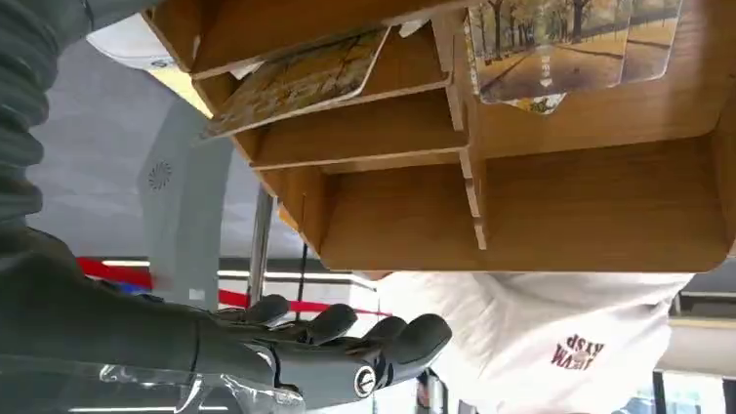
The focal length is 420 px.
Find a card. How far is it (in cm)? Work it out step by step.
Position in the image: (645, 46)
Edge pixels: (628, 34), (673, 40)
Size in the image = sqrt((673 - 628)^2 + (40 - 34)^2) = 45 px
True size ≈ 1.7 cm
Distance from the camera = focal length * true size / size in the image = 420 * 1.7 / 45 = 15.9 cm
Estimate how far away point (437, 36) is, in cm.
13.6
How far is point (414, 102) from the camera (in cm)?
17.5
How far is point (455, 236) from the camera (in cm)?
22.4
